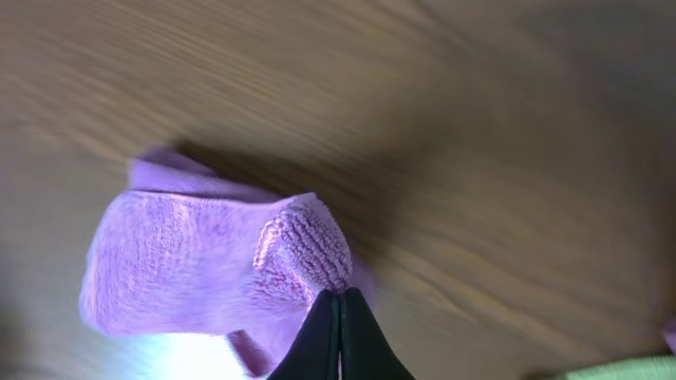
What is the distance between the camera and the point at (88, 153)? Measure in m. I'd estimate 0.295 m.
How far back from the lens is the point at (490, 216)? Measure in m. It's about 0.269 m away.
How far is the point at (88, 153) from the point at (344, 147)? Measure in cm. My estimate is 22.3 cm.
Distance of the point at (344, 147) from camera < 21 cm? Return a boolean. False
